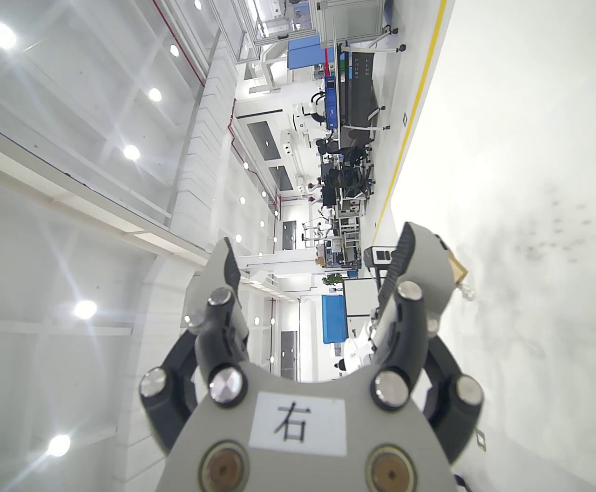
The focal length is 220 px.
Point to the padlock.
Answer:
(459, 269)

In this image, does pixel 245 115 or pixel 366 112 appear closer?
pixel 366 112

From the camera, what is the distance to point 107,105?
10.907ft

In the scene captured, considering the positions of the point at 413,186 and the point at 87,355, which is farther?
the point at 87,355

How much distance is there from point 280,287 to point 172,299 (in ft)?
13.495

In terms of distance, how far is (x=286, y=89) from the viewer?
248.48 inches

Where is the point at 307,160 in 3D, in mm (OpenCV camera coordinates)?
(236, -2227, 7095)

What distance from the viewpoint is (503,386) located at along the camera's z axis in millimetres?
278

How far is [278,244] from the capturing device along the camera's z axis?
8.157 metres

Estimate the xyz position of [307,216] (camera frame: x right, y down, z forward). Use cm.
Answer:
(25.1, -52.2, 791.5)

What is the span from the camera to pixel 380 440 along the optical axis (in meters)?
0.059

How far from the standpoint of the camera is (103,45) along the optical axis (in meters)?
3.164

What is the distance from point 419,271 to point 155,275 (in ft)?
15.379

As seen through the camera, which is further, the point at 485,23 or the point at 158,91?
the point at 158,91

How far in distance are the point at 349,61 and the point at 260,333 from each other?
7.173 metres

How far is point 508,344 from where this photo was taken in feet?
0.898

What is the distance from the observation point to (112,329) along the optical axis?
3.269 meters

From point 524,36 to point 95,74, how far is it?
4971 mm
